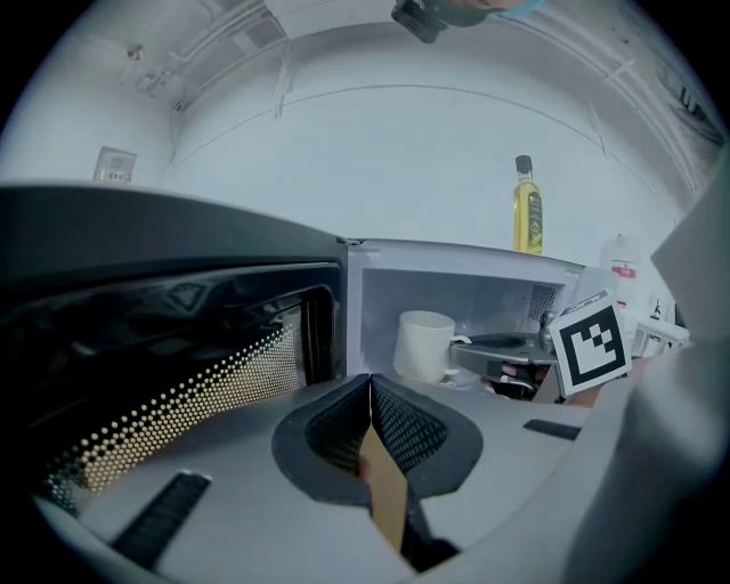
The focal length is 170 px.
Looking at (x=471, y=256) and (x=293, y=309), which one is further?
(x=471, y=256)

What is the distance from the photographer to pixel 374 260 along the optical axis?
0.176m

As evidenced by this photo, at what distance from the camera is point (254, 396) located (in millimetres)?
90

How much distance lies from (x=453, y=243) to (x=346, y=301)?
0.410 feet

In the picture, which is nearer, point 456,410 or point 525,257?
point 456,410

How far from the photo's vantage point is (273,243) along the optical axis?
7.0 cm

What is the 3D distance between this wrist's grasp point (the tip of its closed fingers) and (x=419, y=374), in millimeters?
132

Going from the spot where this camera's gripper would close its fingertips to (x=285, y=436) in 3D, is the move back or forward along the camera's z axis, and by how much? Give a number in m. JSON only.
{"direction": "back", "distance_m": 0.063}

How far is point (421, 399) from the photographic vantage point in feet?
0.233

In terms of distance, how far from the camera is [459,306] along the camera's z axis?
43.8 centimetres

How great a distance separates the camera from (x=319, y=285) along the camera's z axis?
11.8 cm

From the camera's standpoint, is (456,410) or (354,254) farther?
(354,254)

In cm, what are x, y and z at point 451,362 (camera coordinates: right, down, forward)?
(11.0, 9.3, 20.2)

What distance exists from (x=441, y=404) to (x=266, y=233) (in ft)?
0.353

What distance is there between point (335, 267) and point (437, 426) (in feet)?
0.404

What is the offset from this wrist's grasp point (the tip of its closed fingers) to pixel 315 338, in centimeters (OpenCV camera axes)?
(-5.0, -1.4, 2.6)

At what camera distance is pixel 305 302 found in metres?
0.123

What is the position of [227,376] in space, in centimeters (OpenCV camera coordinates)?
(-6.9, 4.3, 6.7)

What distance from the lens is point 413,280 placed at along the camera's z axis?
1.471ft

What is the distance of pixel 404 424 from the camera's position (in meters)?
0.072

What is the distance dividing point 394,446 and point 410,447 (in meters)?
0.016

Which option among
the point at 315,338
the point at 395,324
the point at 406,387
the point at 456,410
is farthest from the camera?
the point at 395,324

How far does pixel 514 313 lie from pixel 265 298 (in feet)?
1.216

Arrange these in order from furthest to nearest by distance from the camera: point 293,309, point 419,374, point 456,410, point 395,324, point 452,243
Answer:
1. point 395,324
2. point 419,374
3. point 452,243
4. point 293,309
5. point 456,410

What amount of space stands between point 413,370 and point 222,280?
8.93 inches

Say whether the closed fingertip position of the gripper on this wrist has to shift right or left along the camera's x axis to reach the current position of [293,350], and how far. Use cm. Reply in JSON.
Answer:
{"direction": "left", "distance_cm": 6.2}

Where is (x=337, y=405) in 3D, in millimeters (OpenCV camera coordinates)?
(-14, 55, 73)
